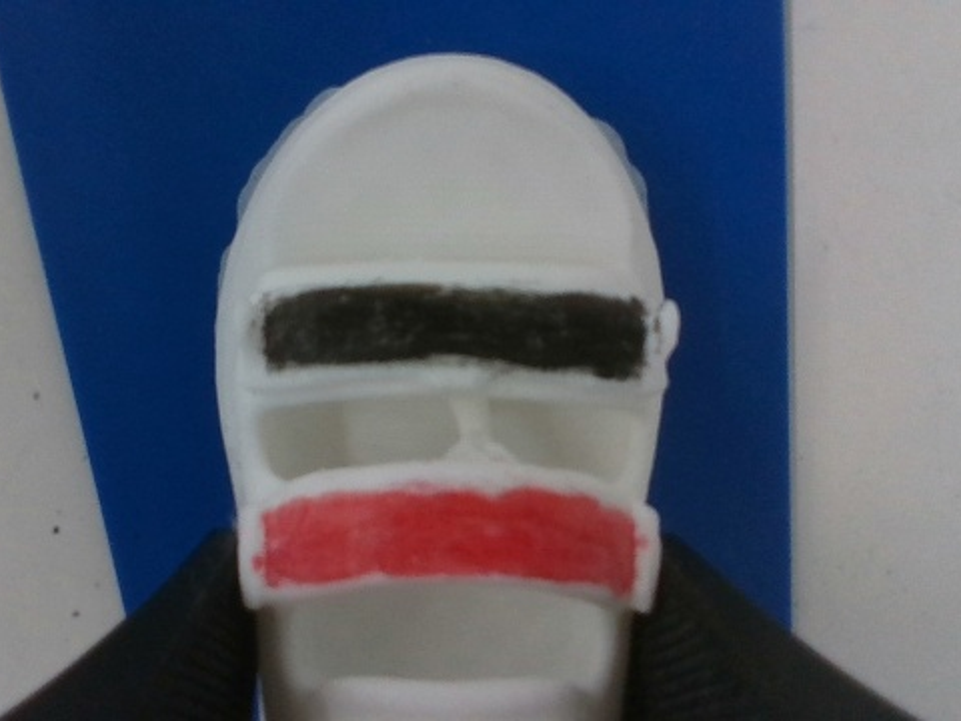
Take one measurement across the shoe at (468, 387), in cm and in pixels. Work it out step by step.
Physical span ≈ 5.7 cm
Edges: (217, 387), (665, 387)
Apparent span = 665 − 217 = 448 px
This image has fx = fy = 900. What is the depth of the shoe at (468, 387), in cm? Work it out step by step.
Depth = focal length × physical span / apparent span = 900 × 5.7 / 448 = 11.5 cm
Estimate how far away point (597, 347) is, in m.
0.109
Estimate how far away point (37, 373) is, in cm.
13.4
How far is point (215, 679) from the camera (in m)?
0.096
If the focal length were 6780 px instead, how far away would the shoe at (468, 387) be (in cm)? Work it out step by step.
Depth = focal length × physical span / apparent span = 6780 × 5.7 / 448 = 86.3 cm
